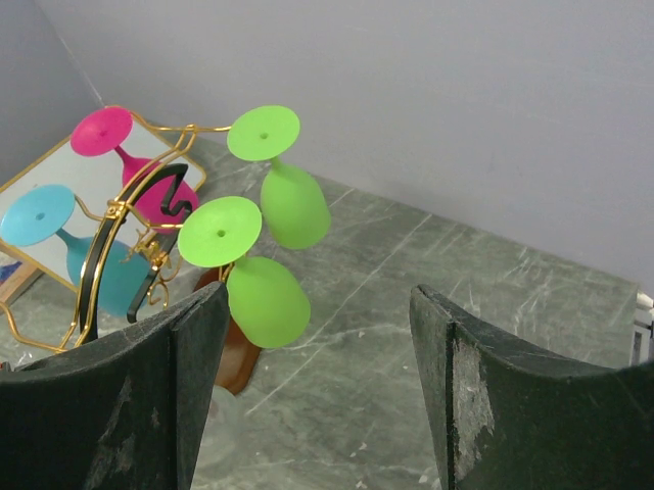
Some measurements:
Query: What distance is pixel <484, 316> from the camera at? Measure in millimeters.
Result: 582 mm, roughly.
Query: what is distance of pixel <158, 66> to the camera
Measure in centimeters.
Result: Roughly 75 cm from the viewpoint.
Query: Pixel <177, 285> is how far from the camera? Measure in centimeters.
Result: The depth is 65 cm.
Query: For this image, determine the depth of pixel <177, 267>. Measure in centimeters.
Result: It's 66 cm away.
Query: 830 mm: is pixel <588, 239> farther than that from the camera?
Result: no
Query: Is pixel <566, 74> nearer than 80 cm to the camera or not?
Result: yes
